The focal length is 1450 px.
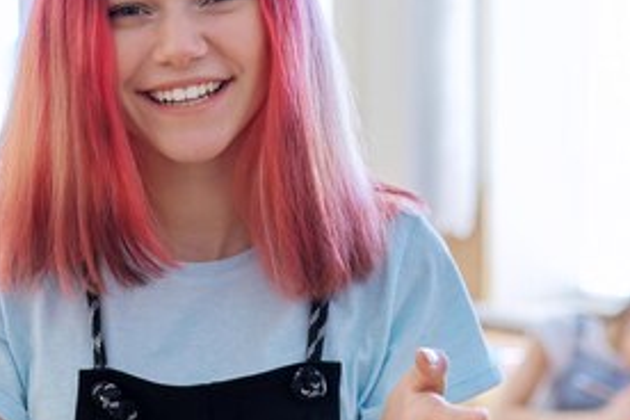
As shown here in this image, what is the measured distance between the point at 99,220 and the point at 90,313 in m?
0.08

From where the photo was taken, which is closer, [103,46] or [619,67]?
[103,46]

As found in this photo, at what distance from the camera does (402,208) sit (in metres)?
1.28

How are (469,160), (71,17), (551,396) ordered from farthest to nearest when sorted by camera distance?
(469,160) > (551,396) > (71,17)

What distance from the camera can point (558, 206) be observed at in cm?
531

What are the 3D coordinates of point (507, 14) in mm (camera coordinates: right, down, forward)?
(671, -683, 5160)

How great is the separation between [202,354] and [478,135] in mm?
4035

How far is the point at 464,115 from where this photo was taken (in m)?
5.01

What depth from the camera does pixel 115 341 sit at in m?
1.18

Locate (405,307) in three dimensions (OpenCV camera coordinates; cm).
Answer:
(8, 8, 125)

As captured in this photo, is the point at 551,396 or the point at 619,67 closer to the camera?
the point at 551,396

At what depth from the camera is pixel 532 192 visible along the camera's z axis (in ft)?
17.2

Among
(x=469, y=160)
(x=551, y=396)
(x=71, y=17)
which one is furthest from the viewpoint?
(x=469, y=160)

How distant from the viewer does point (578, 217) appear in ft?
17.6

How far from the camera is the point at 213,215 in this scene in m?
1.25

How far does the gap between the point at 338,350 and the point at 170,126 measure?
0.23 m

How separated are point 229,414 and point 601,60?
437 centimetres

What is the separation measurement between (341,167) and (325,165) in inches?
0.8

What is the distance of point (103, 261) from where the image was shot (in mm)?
1170

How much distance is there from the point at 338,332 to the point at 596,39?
431cm

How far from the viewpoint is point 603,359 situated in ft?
11.9

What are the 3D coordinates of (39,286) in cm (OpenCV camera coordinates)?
(-23, 6, 118)

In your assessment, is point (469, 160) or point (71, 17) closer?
point (71, 17)
